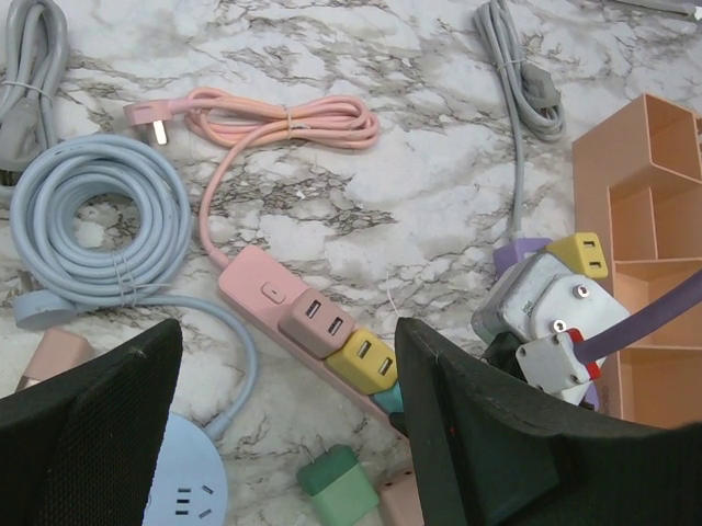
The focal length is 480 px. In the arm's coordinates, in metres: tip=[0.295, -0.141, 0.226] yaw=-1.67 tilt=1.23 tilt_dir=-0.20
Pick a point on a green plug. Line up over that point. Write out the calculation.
Green plug: at (335, 482)
Spot straight below the gripper: (214, 389)
Error right in the image: about 0.083 m
Error up in the image: about -0.063 m
Image right, in the arm's axes = (cos(yaw), sin(yaw)) = (cos(-1.67), sin(-1.67)) = (-0.099, -0.995)
Image up, in the arm's axes = (-sin(yaw), cos(yaw)) = (0.995, -0.099)
Move = error right * image right + error up * image up = 0.083 * (-0.099, -0.995) + (-0.063) * (0.995, -0.099) = (-0.071, -0.076) m
Target = tip + move = (0.295, -0.141) + (-0.071, -0.076) = (0.224, -0.217) m
Distance to move = sqrt((-0.071)^2 + (-0.076)^2) = 0.104 m
Lined up before moving (within 0.02 m)? 0.104 >= 0.02, so no
